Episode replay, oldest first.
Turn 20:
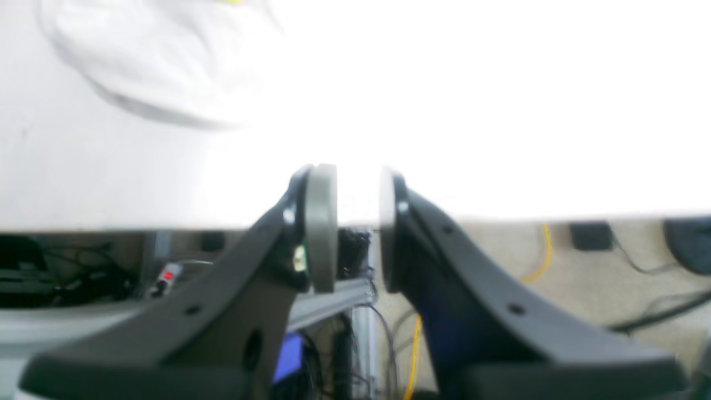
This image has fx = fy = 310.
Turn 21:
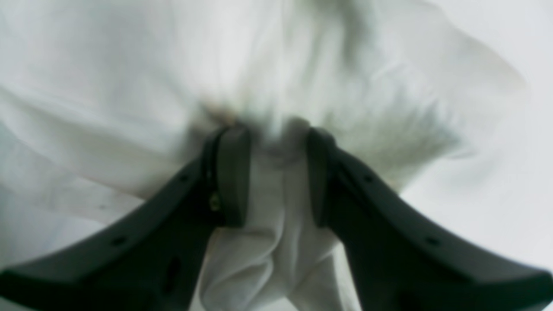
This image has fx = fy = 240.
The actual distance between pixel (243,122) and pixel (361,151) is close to 0.059 m.
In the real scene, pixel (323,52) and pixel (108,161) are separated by 0.116 m, point to point.
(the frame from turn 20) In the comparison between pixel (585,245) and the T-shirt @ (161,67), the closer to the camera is the T-shirt @ (161,67).
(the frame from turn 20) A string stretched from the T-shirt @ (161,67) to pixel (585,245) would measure 1.014 m.
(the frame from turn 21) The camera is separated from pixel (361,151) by 0.116 m.
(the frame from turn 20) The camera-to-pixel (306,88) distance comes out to 0.232 m.
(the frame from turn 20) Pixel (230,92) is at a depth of 0.236 m.
